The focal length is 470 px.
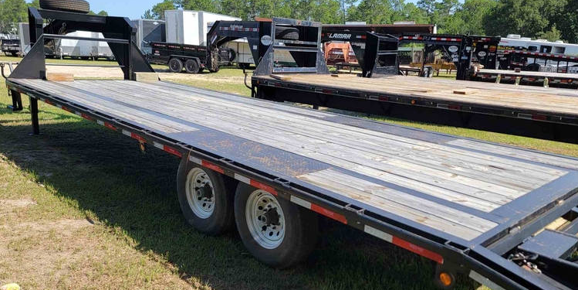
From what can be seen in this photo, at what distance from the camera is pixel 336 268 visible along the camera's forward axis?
387 cm

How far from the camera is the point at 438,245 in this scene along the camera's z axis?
230 cm

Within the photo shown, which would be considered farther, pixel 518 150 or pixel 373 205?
pixel 518 150

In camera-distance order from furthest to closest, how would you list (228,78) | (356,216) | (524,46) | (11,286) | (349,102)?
(524,46), (228,78), (349,102), (11,286), (356,216)

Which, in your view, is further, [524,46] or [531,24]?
[531,24]

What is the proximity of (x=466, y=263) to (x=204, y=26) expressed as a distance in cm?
3232

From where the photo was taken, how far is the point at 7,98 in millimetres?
12894

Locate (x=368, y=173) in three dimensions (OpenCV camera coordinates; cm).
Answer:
(58, 21, 343)

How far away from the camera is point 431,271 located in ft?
12.7

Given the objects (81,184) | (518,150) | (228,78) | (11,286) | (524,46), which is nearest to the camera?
(11,286)

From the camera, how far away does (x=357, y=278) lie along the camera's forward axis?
3719 millimetres

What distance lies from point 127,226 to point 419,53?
40209 millimetres

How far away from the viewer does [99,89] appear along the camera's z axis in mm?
8023

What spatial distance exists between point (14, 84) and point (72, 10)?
2.13 metres

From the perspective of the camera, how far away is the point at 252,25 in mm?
17222

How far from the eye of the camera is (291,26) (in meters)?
10.5

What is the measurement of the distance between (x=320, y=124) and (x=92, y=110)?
2.76 metres

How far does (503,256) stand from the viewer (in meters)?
2.34

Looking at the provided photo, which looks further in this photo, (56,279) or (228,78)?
(228,78)

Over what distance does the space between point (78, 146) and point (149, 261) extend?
15.7 feet

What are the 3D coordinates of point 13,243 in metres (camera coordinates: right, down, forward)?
(-2.47, 0.88, 4.25)

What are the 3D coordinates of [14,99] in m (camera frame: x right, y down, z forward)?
(-5.92, -0.98, 10.24)

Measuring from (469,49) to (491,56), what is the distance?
2703mm
